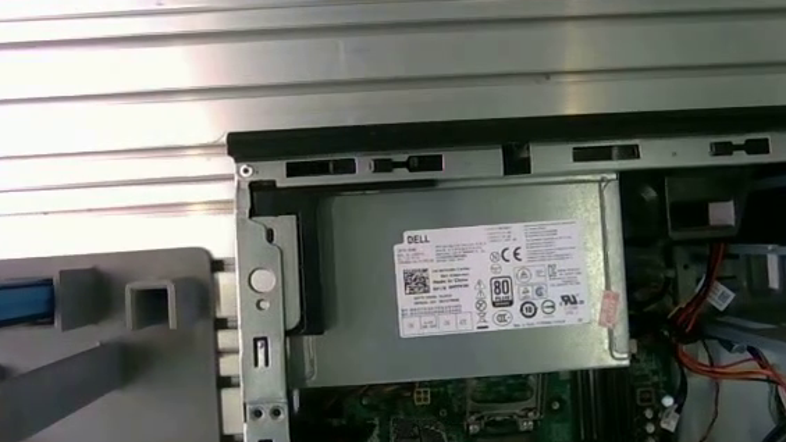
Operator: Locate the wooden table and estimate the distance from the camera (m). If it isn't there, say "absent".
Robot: absent
